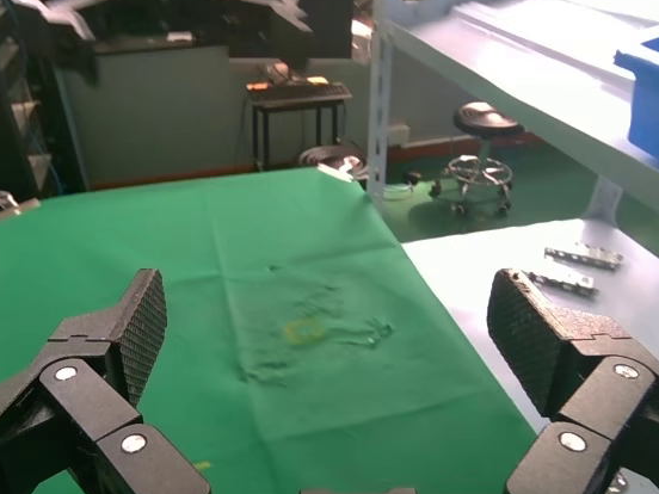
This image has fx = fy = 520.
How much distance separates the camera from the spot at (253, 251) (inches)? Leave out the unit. 26.4
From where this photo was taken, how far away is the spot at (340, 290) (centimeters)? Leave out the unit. 60.6
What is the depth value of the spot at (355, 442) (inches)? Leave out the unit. 17.2
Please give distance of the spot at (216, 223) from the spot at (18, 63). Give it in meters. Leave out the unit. 1.344
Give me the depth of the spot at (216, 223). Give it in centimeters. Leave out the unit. 72.6
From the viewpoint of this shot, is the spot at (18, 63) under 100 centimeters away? no
